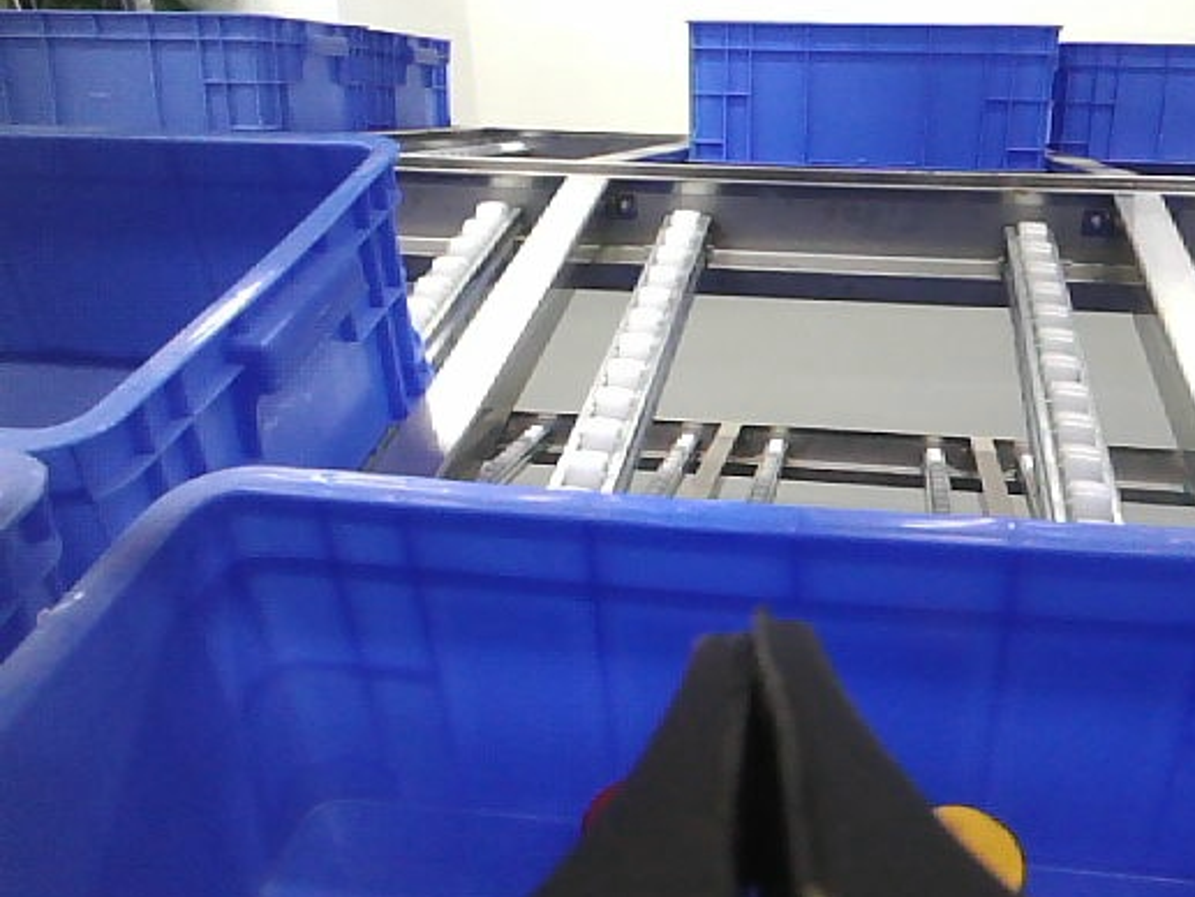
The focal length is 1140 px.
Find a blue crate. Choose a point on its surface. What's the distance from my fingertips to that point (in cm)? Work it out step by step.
Where the fingertips would meet: pixel (761, 716), depth ≈ 11.7 cm
Blue crate: pixel (856, 95), depth ≈ 136.5 cm
Ahead = object depth - fingertip depth = 136.5 - 11.7 = 124.8 cm
Right of the fingertips ≈ 14.5 cm
Down from the fingertips ≈ -40.0 cm
Distance = √(ahead² + right² + down²) = √(124.8² + 14.5² + (-40.0)²) = 131.9 cm
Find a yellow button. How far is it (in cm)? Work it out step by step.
Position in the image: (999, 840)
Edges: (953, 804), (1025, 876)
Apparent size = √((1025 - 953)² + (876 - 804)²) = 102 px
Actual size ≈ 3.1 cm
Distance = focal length · actual size / apparent size = 1140 · 3.1 / 102 = 34.6 cm
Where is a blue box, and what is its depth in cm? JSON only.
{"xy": [1138, 105], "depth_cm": 164.6}
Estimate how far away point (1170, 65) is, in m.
1.63
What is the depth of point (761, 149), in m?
1.40
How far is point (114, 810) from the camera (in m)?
0.35
